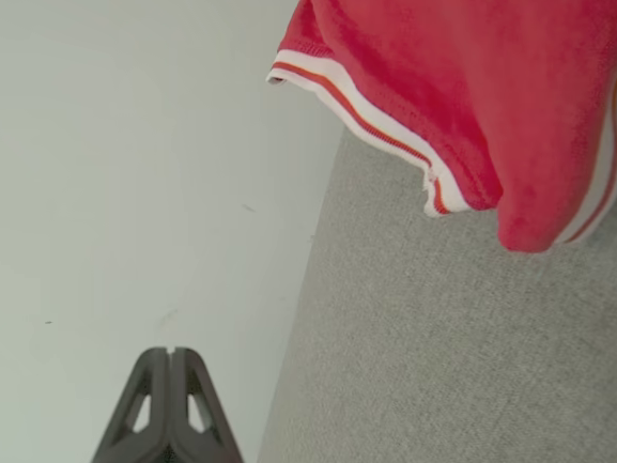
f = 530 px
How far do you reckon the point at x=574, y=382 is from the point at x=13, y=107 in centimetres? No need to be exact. Best guess: 45 centimetres.
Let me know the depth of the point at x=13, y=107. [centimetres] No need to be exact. 43 centimetres, roughly.
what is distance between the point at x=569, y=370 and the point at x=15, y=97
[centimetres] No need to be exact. It comes to 45 centimetres.
